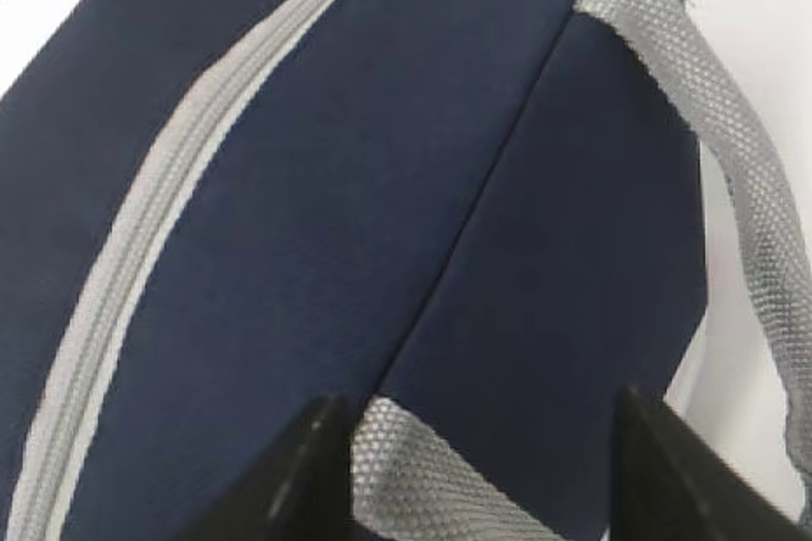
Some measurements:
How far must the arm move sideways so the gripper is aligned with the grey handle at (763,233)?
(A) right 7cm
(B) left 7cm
(A)
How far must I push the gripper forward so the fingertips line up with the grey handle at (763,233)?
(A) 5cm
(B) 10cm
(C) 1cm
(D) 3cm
(B)
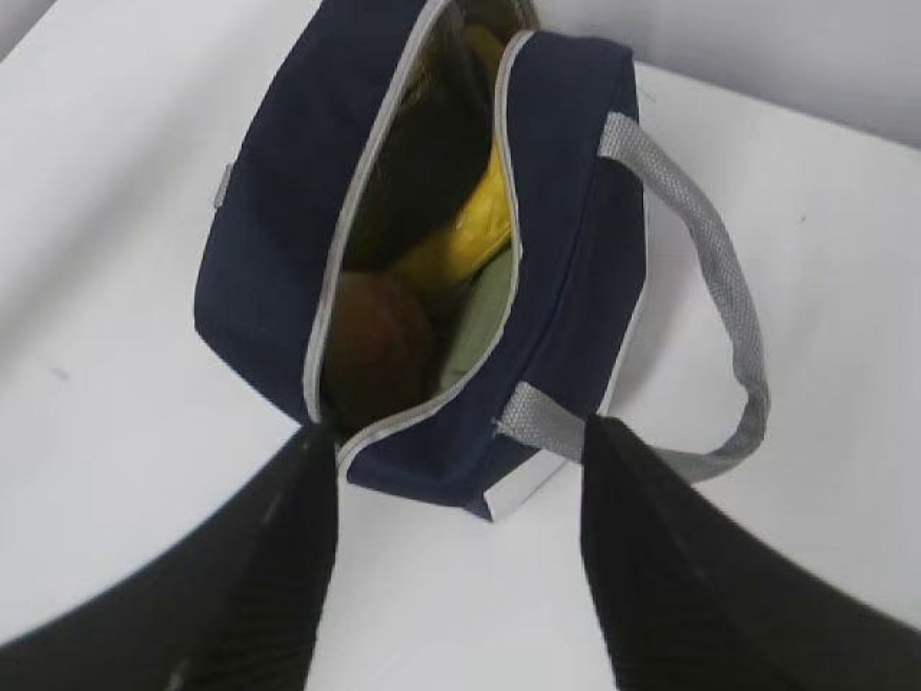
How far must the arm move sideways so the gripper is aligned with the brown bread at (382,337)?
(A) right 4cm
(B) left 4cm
(B)
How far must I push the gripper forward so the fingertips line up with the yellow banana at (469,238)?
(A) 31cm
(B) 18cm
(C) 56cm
(A)
